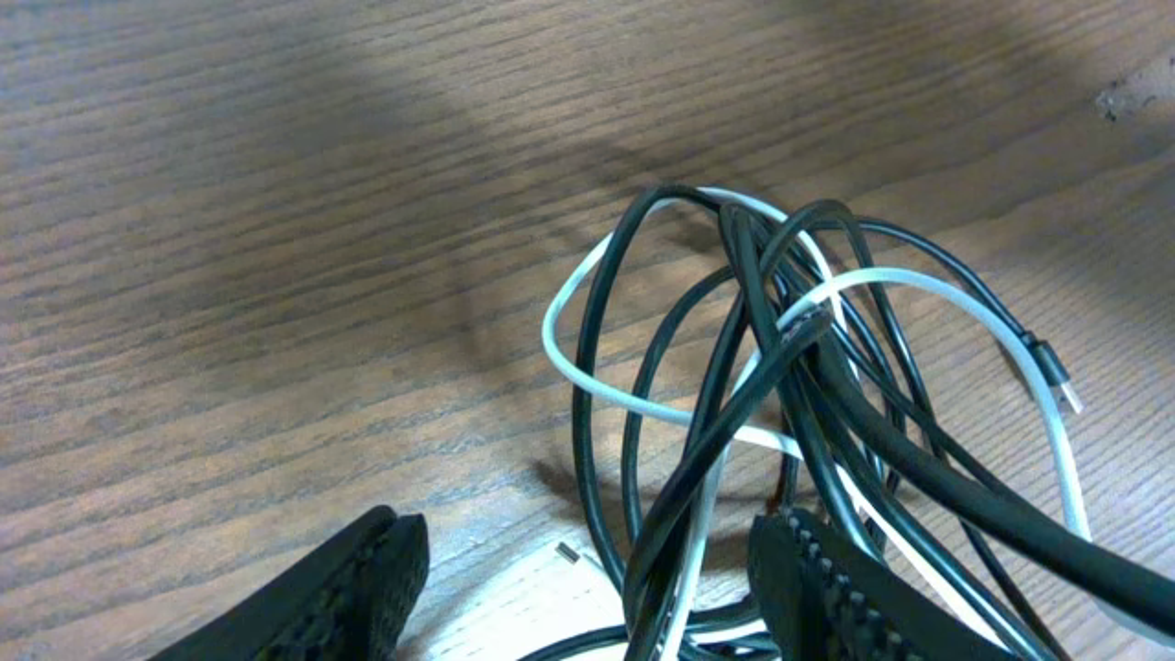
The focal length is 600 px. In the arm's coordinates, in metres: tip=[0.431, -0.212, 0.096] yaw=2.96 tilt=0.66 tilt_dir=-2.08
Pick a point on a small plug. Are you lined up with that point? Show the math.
Small plug: pixel (1041, 351)
Where the gripper would land if it went straight down: (512, 483)
Gap right in the image ≈ 0.220 m
Gap up in the image ≈ 0.049 m
Image right, in the arm's axes = (cos(yaw), sin(yaw)) = (cos(2.96), sin(2.96)) = (-0.984, 0.181)
Image up, in the arm's axes = (-sin(yaw), cos(yaw)) = (-0.181, -0.984)
Move = gap right * image right + gap up * image up = 0.220 * (-0.984, 0.181) + 0.049 * (-0.181, -0.984) = (-0.225, -0.008) m
New position = tip + move = (0.431, -0.212) + (-0.225, -0.008) = (0.206, -0.220) m
Length of the move = sqrt((-0.225)^2 + (-0.008)^2) = 0.225 m
Lined up (within 0.02 m)? 0.225 >= 0.02, so no
